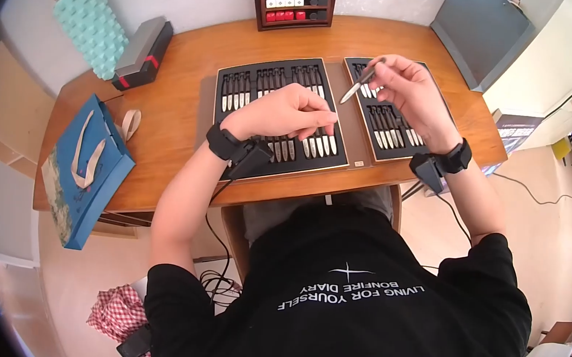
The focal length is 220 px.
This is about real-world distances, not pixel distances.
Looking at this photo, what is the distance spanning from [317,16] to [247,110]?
1.137 ft

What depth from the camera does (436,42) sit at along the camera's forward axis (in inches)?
18.66

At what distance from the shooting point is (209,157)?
0.282 metres

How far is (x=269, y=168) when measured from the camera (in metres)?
0.355

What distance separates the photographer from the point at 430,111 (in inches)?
9.00

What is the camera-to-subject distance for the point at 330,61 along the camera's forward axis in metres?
0.437

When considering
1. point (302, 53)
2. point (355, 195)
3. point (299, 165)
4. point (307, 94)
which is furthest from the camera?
point (355, 195)

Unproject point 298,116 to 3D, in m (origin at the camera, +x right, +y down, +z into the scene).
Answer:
(0.015, -0.078, 0.275)

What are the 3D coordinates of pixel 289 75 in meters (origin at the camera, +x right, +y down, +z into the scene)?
(0.003, -0.203, 0.411)

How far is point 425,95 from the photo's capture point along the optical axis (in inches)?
8.91

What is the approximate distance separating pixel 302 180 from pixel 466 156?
25.8 centimetres

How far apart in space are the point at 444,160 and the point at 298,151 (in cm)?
23.0

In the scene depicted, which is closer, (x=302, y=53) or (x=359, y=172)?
(x=359, y=172)

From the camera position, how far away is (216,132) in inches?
10.84

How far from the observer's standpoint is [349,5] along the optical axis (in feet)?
1.556

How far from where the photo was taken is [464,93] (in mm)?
421

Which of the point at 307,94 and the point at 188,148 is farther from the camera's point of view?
the point at 188,148

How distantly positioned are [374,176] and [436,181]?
0.114 m

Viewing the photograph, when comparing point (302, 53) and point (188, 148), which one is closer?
point (188, 148)

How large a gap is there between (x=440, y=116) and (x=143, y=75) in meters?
0.589

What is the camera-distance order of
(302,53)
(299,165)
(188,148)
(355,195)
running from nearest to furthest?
(299,165)
(188,148)
(302,53)
(355,195)

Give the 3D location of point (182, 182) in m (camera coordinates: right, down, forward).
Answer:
(-0.140, 0.007, 0.279)

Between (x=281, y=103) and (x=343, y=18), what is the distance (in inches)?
18.38
